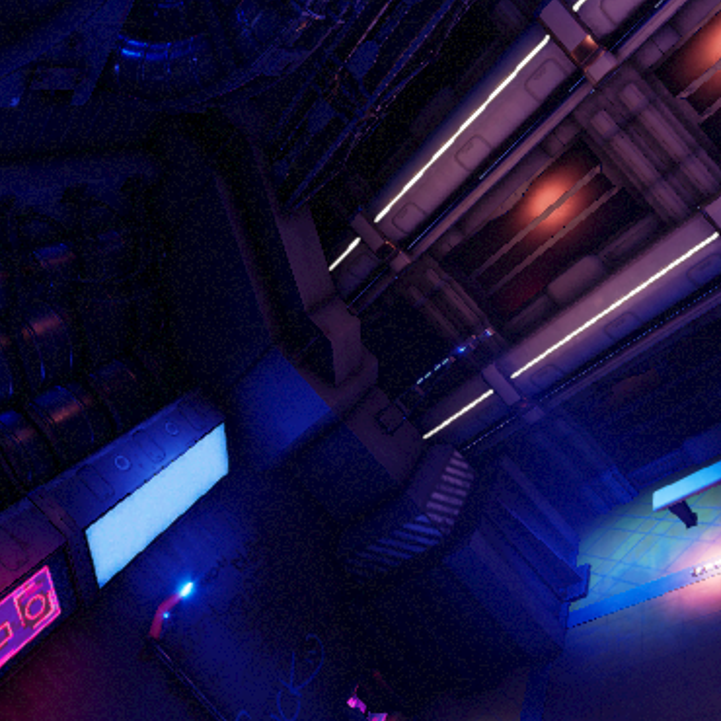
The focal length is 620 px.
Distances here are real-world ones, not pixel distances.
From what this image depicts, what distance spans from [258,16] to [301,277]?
242 inches

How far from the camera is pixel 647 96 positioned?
13.2 m

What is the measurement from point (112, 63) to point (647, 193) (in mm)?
10333

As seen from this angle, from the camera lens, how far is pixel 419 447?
14772 mm

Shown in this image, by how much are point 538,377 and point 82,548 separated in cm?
1027

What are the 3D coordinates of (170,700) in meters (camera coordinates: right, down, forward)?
(-3.31, 5.94, 9.86)

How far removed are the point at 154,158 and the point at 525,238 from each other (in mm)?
8206

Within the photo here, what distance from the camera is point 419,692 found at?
13808 mm

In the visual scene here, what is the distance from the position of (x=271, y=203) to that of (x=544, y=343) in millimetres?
6599

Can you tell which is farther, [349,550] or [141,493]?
[349,550]

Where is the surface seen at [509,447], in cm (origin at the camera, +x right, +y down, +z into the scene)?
(378, 236, 1674)

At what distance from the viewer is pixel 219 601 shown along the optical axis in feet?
38.7

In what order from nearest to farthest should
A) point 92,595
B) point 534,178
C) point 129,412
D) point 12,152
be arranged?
1. point 12,152
2. point 92,595
3. point 129,412
4. point 534,178

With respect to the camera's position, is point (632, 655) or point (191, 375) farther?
point (191, 375)

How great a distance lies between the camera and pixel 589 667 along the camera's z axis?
11.2 m

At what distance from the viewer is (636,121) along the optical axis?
13.5 metres

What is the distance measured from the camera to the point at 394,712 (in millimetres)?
12150

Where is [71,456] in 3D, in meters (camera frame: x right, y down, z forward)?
(-5.42, 1.80, 10.92)

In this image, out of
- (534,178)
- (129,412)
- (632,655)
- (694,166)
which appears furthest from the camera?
(534,178)

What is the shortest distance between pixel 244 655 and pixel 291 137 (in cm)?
1013

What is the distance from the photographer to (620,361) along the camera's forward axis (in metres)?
14.3

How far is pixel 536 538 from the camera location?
1370 centimetres

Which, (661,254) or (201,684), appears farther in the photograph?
(661,254)
